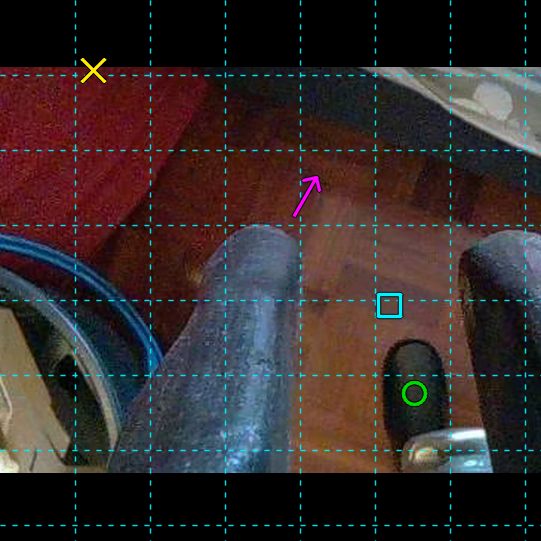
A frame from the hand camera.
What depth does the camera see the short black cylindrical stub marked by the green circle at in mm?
643 millimeters
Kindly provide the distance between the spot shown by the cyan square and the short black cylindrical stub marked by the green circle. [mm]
107 millimeters
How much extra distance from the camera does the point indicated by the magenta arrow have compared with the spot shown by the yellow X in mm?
199 millimeters
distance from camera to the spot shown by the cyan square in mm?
692 millimeters
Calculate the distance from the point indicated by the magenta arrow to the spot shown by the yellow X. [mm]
290 millimeters
